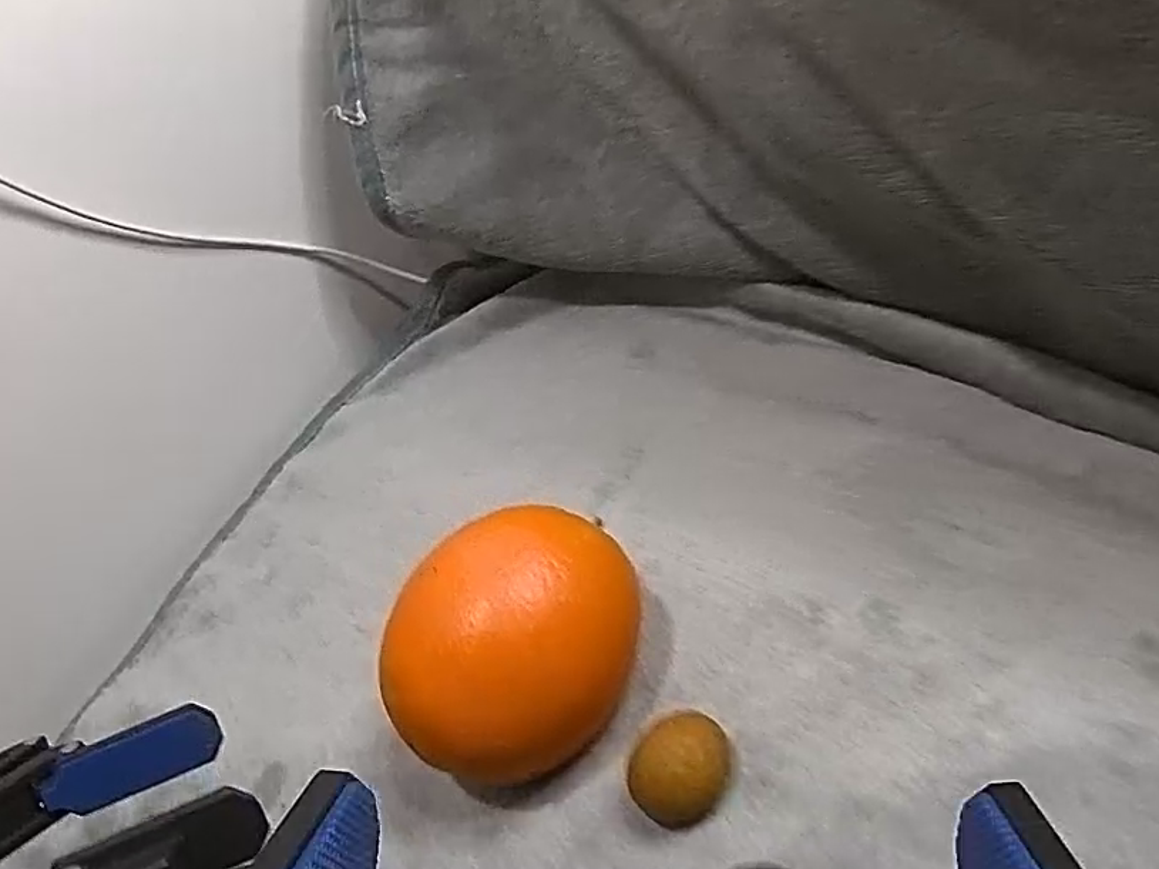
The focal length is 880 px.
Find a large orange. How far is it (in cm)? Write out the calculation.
Pixel: (509, 643)
Opposite edges: (453, 772), (571, 513)
Apparent size = √((571 - 453)² + (772 - 513)²) = 285 px
Actual size ≈ 7.2 cm
Depth = focal length × actual size / apparent size = 880 × 7.2 / 285 = 22.2 cm
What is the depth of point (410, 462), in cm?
33.8
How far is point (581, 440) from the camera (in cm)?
30.7
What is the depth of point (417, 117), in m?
0.306
